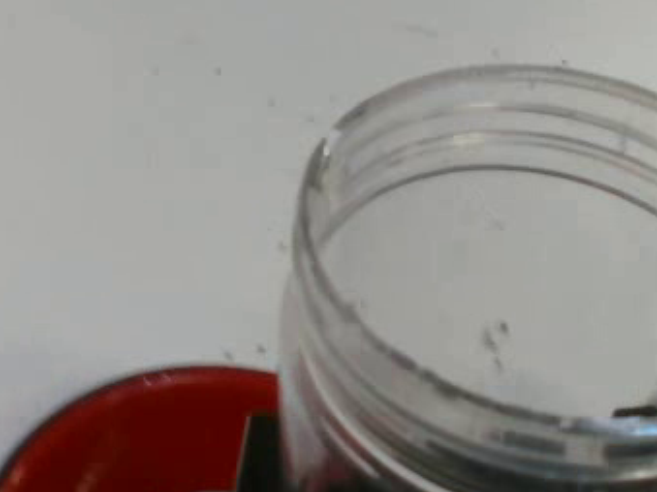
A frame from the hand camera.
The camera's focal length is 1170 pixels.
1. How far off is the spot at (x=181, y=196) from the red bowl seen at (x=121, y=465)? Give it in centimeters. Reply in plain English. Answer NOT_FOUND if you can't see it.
~19.5 centimeters
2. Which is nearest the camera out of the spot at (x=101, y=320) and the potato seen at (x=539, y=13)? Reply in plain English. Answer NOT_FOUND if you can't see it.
NOT_FOUND
